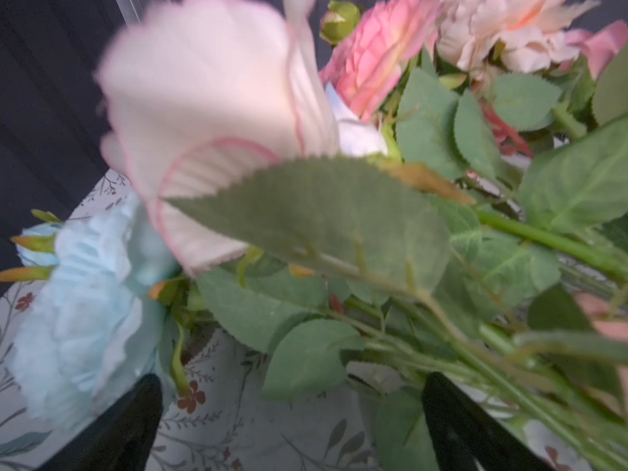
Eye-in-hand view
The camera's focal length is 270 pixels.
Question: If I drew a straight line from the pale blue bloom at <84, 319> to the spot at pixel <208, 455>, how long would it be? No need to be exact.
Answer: Looks like 89mm.

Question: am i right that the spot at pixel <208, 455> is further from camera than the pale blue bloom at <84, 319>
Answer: yes

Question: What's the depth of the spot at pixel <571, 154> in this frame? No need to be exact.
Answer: Around 110mm.

